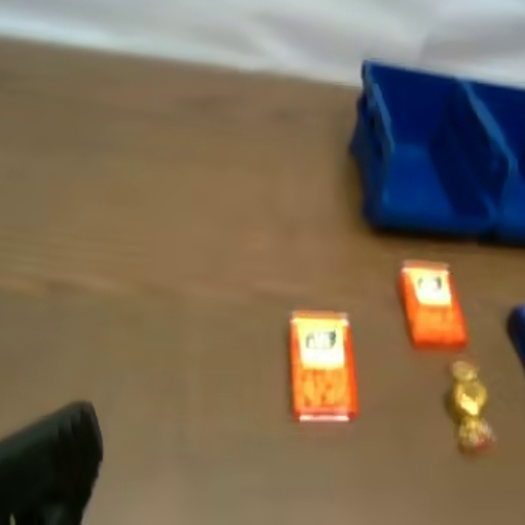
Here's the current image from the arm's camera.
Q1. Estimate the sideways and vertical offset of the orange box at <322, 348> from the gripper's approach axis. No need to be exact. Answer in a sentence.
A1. The alignment correction needed for the orange box at <322, 348> in the gripper's frame is 2 centimeters left and 16 centimeters down.

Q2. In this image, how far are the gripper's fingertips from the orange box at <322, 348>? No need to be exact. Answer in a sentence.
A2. The distance from the fingertips to the orange box at <322, 348> is 29 centimeters.

